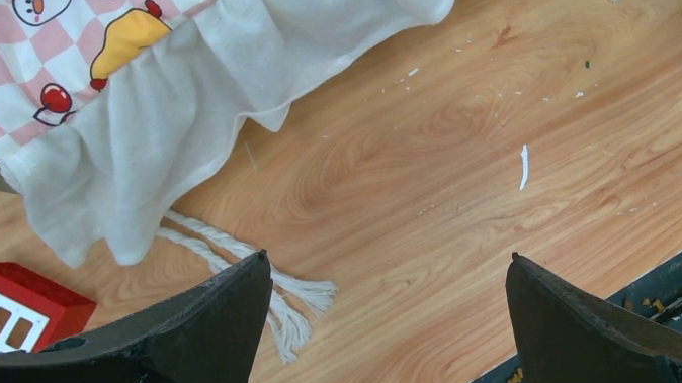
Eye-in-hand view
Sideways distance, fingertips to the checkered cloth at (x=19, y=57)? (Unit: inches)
left 6.2

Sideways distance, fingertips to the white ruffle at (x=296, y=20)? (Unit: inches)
left 1.9

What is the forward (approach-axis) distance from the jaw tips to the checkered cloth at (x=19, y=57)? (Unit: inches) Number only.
3.4

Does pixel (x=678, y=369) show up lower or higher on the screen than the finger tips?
lower

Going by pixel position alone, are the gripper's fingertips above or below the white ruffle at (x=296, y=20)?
below

